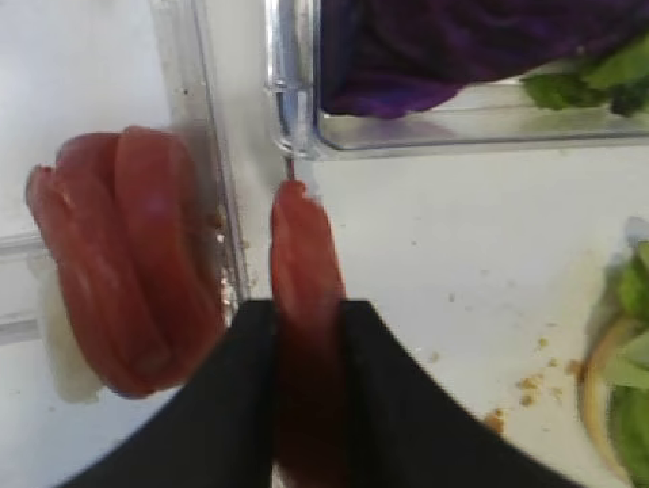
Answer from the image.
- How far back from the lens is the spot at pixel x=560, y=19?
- 19.0 cm
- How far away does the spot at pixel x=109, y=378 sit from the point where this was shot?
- 18.7 cm
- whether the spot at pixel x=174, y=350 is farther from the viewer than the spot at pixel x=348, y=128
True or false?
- False
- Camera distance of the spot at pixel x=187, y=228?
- 18.5 cm
